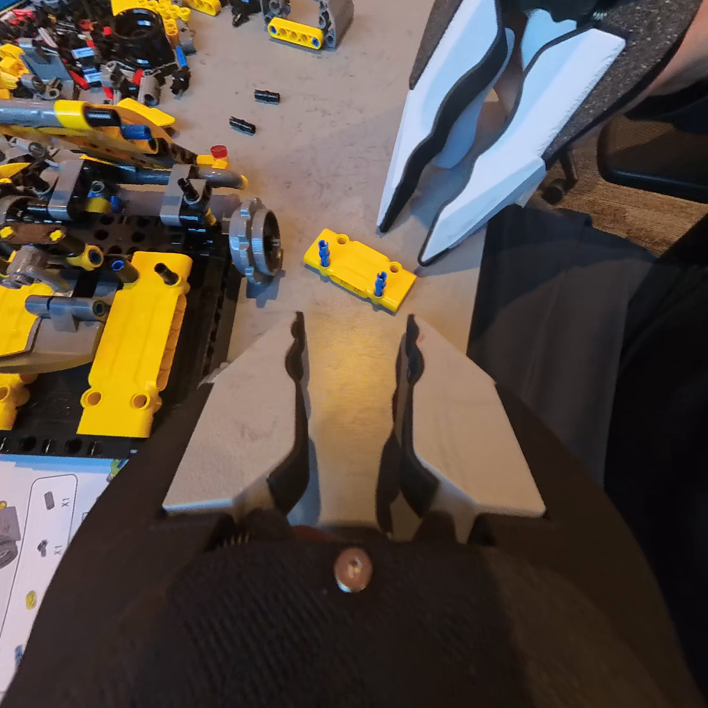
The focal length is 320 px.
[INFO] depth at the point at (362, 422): 15.2 cm
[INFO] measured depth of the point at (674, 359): 20.6 cm
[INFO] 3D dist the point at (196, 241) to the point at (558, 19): 18.1 cm
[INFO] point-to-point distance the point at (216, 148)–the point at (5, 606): 21.4 cm
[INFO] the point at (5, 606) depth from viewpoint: 12.7 cm
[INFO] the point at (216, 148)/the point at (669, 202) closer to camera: the point at (216, 148)
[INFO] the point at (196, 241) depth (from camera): 15.0 cm
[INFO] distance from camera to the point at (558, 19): 12.7 cm
